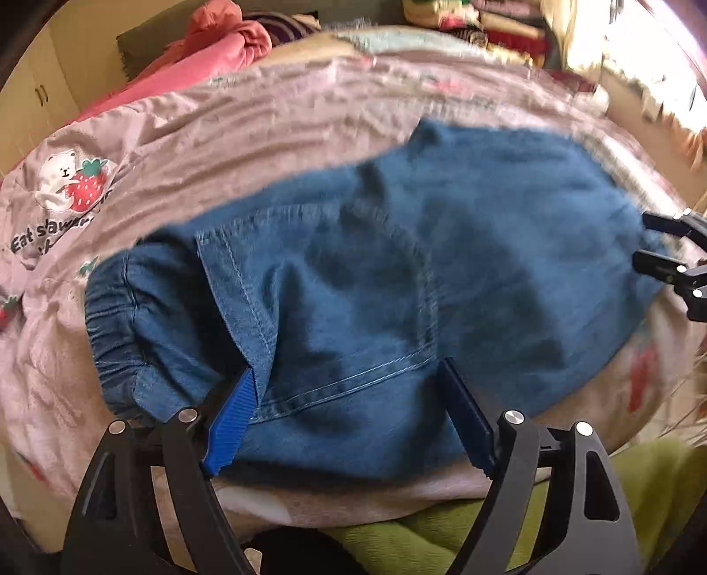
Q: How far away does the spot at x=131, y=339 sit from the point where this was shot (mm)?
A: About 90 mm
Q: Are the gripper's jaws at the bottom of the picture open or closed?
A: They look open.
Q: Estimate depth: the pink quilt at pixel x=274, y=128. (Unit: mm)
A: About 240 mm
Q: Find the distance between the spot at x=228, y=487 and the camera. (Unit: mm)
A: About 90 mm
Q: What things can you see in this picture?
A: A blue denim garment on a pink printed bed cover, black gripper parts, a green cloth, and piles of fabric in the background.
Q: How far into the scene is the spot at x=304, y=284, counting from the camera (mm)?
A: About 120 mm
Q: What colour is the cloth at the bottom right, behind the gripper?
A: The cloth there is green.
